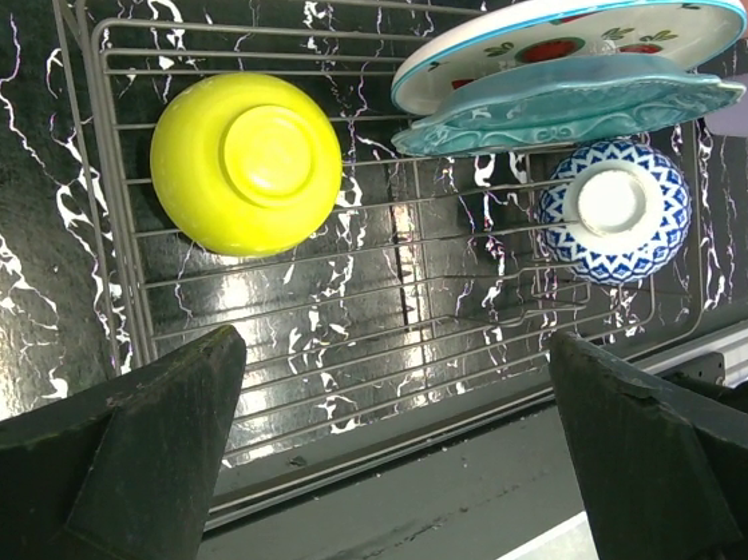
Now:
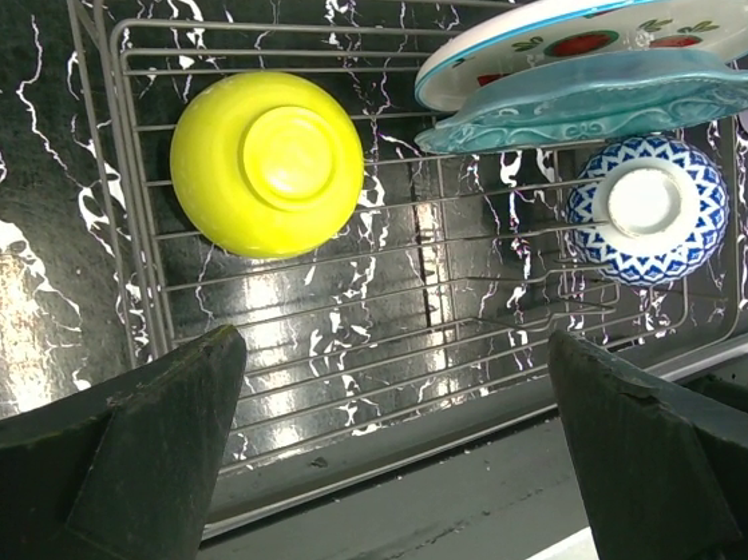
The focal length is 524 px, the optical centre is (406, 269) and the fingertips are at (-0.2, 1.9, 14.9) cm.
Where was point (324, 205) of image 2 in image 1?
[303, 202]
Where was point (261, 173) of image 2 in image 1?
[242, 170]
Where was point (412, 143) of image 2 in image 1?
[389, 145]
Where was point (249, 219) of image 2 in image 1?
[229, 217]
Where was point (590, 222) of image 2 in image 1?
[561, 222]
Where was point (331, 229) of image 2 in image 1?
[310, 226]
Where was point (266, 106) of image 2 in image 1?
[247, 105]
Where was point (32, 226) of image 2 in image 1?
[9, 223]
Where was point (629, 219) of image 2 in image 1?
[598, 218]
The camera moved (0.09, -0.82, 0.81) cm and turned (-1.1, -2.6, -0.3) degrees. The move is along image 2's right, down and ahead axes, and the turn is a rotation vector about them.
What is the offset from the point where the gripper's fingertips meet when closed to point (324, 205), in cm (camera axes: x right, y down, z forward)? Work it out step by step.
Match in image 1: (303, 202)
Lens distortion: small, but the point shifts too little to triangulate reliably
Depth ≈ 28.1 cm
Right of the camera = (x - centre x) × depth / focal length = (324 - 406) × 28.1 / 524 = -4.4 cm
Down from the camera = (y - centre y) × depth / focal length = (205 - 269) × 28.1 / 524 = -3.4 cm
From the fingertips = (right, down, depth) - fingertips = (-4.4, -3.4, 28.1) - (-0.2, 1.9, 14.9) = (-4.2, -5.3, 13.2) cm
Between the fingers? no
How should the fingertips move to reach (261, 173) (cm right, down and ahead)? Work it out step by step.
Match in image 1: (242, 170)
Lens distortion: small
Without the rotation = (242, 170) rotated by (1.1, 2.6, 0.3) degrees = (268, 160)
Parallax in y = 160 - 173 = -13 px
Pixels from centre = 160 - 269 = -109 px
Depth = (focal length × move down - pixels from centre × move ahead) / parallax = (524 × (-0.82) - (-109) × 0.81) / (-13) = (-429.68 - (-88.29)) / (-13) = -341.39 / (-13) = 26.3 cm
Right of the camera = (x - centre x) × depth / focal length = (261 - 406) × 26.3 / 524 = -7.3 cm
Down from the camera = (y - centre y) × depth / focal length = (173 - 269) × 26.3 / 524 = -4.8 cm
From the fingertips = (right, down, depth) - fingertips = (-7.3, -4.8, 26.3) - (-0.2, 1.9, 14.9) = (-7.1, -6.7, 11.4) cm
Between the fingers? no
